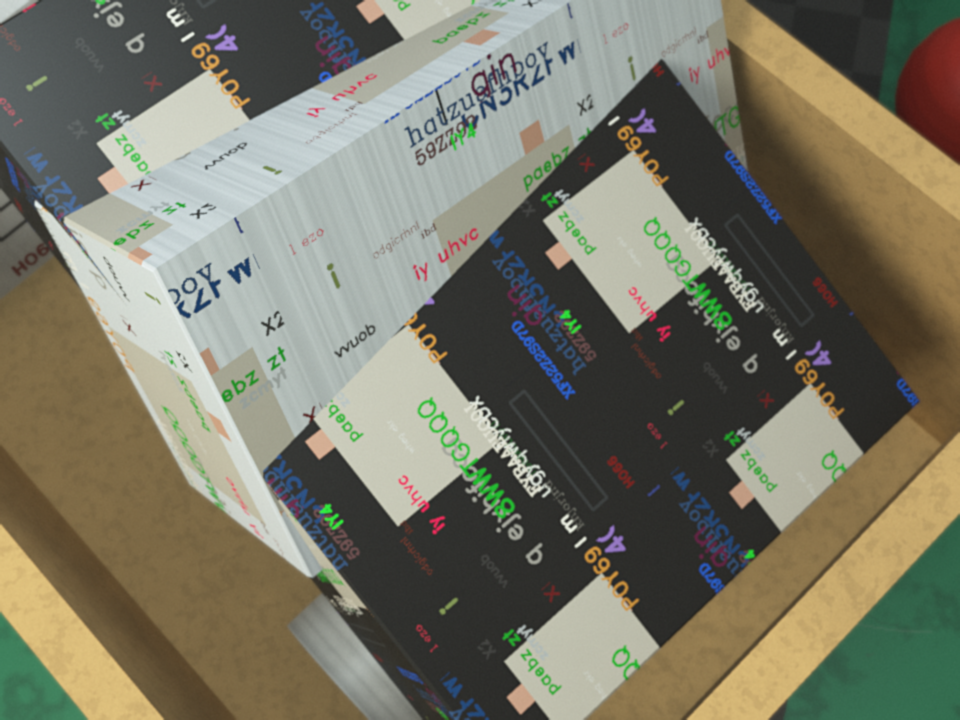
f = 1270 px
In this image, the depth of pixel column 475, row 682 is roughly 0.295m.
Comparing pixel column 274, row 371 and pixel column 921, row 311, the more distant object is pixel column 921, row 311.
The scene depth at pixel column 309, row 281 is 0.280m.
The depth of pixel column 756, row 506 is 0.321m.
